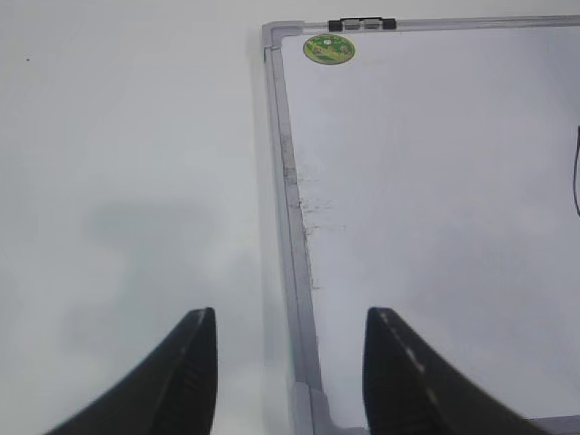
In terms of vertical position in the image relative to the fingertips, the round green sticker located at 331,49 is further up.
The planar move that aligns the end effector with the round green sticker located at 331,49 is 4.4 cm to the right and 5.1 cm up.
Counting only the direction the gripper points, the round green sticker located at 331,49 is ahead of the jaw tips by 41.7 cm.
